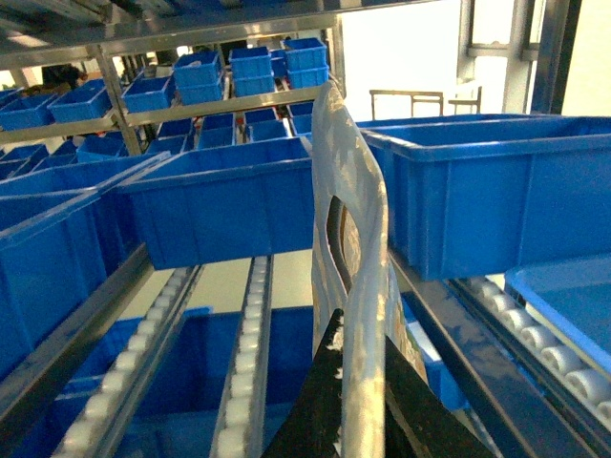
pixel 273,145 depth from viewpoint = 103.3 cm
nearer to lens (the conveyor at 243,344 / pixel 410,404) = pixel 410,404
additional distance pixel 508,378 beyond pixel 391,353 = 25.6 cm
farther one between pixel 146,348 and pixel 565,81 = pixel 565,81
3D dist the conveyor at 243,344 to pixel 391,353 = 41.5 cm
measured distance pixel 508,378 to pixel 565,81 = 81.7 cm
